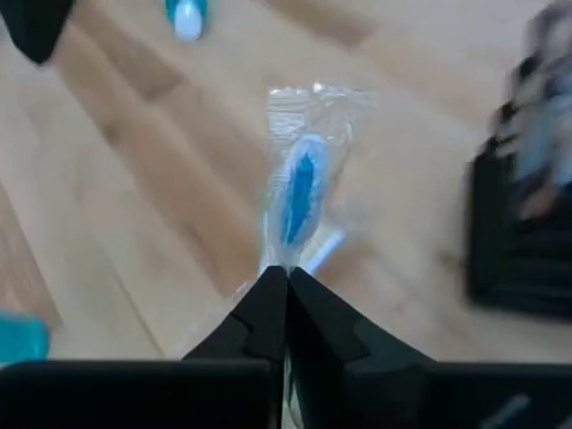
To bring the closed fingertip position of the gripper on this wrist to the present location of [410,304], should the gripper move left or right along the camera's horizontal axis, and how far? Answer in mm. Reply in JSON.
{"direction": "right", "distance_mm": 61}

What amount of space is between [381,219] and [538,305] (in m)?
0.080

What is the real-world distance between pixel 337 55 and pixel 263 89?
2.33 inches

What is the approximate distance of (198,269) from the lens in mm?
226

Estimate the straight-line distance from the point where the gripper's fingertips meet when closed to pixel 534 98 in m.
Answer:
0.112

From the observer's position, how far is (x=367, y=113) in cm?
25.8

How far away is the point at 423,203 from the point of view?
222 millimetres

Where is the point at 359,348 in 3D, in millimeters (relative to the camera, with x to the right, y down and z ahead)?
(12, 21, 63)

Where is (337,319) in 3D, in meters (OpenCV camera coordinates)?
(0.009, 0.020, 0.073)

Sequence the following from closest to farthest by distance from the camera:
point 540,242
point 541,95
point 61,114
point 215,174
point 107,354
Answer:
point 541,95 < point 540,242 < point 107,354 < point 215,174 < point 61,114

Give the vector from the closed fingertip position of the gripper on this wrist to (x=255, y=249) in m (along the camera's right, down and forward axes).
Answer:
(-0.018, 0.001, 0.116)

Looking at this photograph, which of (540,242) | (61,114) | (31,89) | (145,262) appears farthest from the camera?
(31,89)

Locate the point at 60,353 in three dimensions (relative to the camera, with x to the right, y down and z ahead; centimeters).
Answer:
(-13.3, 8.2, 21.5)

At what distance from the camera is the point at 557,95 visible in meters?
0.136

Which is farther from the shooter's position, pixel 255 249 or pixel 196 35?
pixel 196 35

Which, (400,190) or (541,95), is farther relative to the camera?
(400,190)

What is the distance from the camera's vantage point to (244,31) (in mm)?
321

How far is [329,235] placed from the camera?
0.222 meters

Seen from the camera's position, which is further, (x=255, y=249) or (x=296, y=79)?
(x=296, y=79)

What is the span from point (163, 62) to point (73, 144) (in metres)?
0.103

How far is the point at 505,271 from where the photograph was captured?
17.4 cm

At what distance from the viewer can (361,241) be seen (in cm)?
21.7

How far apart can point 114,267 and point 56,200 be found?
0.084 meters

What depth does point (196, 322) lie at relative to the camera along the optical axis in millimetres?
211

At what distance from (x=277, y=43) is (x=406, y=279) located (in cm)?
20.8

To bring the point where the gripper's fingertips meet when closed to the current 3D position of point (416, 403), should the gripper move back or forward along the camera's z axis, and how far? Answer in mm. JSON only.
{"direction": "back", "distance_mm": 70}

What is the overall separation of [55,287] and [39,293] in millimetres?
12
